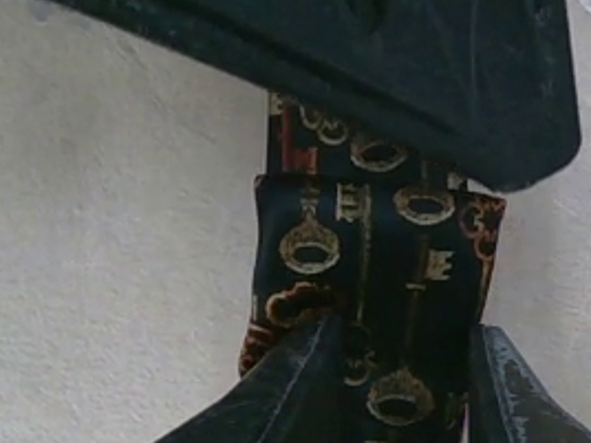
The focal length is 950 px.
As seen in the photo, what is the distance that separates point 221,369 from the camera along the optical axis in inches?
7.27

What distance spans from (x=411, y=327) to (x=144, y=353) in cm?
6.2

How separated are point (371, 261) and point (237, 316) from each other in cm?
4.8

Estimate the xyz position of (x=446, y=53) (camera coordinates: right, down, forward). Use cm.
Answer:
(1.7, -1.8, 10.3)

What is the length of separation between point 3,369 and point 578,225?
0.112 meters

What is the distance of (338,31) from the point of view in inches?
3.86

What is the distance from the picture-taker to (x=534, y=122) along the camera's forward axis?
110 mm

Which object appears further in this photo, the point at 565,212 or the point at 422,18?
the point at 565,212

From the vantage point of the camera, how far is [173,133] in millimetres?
188

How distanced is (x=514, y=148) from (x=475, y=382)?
0.031 metres

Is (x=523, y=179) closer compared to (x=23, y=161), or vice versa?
(x=523, y=179)

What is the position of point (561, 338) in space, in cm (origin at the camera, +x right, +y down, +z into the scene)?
(5.0, 2.2, 17.5)

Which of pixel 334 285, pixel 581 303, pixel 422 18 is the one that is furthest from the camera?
pixel 581 303

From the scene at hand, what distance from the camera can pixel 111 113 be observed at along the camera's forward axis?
19.0 cm

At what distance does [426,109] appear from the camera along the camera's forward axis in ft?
0.345

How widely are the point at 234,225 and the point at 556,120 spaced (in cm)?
8.6

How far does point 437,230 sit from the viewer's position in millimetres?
141

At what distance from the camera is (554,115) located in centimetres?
11.1

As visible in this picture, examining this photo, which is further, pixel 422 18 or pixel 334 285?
pixel 334 285

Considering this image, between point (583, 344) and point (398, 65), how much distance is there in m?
0.093

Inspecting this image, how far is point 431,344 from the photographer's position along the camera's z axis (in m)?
0.145

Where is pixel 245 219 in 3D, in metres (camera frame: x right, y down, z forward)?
(-0.009, -0.001, 0.185)

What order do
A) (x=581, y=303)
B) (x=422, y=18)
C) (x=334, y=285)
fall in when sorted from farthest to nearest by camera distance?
(x=581, y=303) → (x=334, y=285) → (x=422, y=18)
